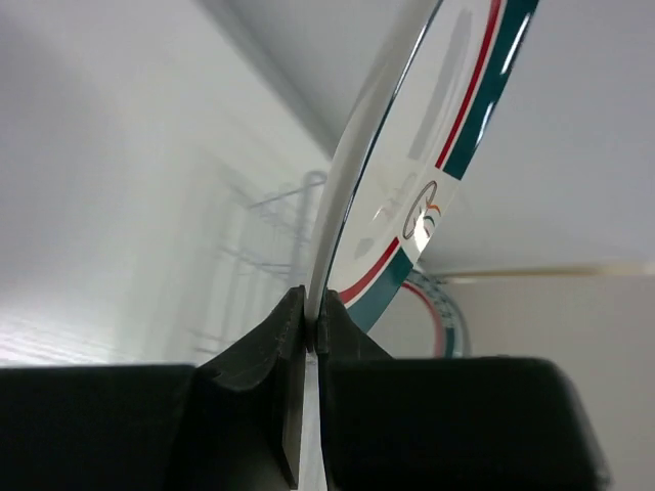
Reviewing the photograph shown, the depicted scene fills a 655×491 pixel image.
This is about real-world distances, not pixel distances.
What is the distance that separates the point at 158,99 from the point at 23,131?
131mm

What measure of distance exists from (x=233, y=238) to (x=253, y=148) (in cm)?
12.4

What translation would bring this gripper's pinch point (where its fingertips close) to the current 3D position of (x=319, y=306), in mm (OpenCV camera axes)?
(3, 0, -28)

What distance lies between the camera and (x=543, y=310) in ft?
3.60

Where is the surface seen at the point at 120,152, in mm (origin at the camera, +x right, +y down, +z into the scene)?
(-182, -80, 342)

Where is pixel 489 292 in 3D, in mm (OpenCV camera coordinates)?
(474, 138, 1196)

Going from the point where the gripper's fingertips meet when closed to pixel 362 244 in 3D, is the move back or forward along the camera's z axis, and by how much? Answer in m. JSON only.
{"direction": "forward", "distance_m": 0.045}

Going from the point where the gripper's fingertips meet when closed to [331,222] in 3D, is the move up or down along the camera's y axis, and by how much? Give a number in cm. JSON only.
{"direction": "up", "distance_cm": 2.5}

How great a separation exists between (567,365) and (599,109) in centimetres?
69.3

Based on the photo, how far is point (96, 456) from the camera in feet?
0.10

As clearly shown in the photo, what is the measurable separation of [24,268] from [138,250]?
8.8cm

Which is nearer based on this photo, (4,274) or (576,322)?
(4,274)

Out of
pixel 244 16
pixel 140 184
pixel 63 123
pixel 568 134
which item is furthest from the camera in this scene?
pixel 568 134

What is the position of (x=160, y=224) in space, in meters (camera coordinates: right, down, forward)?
(-0.159, -0.020, 0.372)

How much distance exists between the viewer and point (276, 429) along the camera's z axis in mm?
68

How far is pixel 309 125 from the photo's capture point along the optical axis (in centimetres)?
63.7

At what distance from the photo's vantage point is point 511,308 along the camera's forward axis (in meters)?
1.15

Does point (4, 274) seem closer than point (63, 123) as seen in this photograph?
Yes

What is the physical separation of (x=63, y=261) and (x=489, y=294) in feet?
3.70

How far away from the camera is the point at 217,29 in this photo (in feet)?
1.54

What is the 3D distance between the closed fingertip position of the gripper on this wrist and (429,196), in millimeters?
123

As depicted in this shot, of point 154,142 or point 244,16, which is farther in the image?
point 244,16

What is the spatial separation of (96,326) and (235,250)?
0.18 meters

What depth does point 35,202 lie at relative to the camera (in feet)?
0.93

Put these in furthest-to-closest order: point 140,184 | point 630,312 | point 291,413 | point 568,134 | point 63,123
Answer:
1. point 630,312
2. point 568,134
3. point 140,184
4. point 63,123
5. point 291,413

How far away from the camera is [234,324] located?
1.482ft

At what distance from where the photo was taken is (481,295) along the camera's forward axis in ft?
3.95
